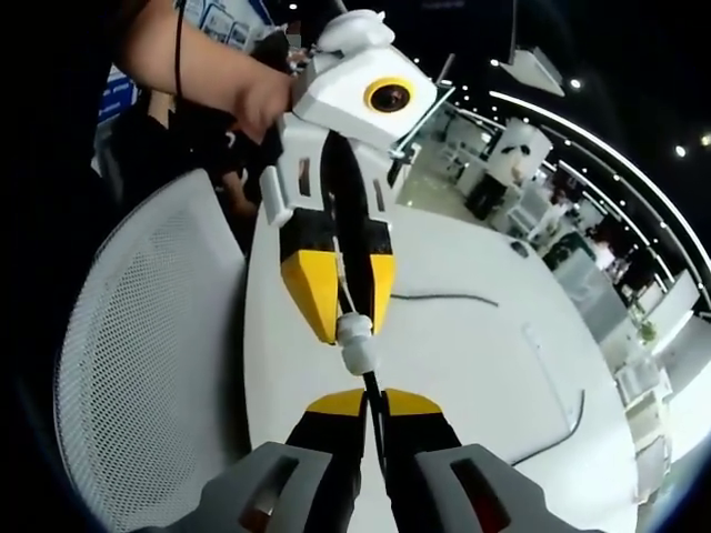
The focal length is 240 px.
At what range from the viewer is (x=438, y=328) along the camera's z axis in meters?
0.381

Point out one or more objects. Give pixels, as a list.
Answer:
- thin black cable (374, 410)

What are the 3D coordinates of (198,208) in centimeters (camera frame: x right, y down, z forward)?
(-20.6, -8.4, 22.5)

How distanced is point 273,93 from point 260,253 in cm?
27.8

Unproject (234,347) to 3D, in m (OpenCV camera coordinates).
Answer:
(-0.165, 0.089, 0.254)

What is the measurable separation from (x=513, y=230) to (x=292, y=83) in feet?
10.434

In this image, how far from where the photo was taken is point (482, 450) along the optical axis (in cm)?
4.9

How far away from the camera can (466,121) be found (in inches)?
165.21

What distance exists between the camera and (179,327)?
0.600 ft

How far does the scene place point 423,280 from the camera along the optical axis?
46.0 centimetres

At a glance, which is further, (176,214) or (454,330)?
(454,330)

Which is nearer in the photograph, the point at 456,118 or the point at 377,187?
the point at 377,187

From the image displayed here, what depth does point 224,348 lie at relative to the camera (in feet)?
0.793

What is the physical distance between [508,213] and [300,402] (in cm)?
325.0

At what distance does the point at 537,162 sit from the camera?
3.626 m

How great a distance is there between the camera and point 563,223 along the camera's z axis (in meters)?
2.864

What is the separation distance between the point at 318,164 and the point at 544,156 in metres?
5.799

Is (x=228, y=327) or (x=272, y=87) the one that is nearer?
(x=272, y=87)
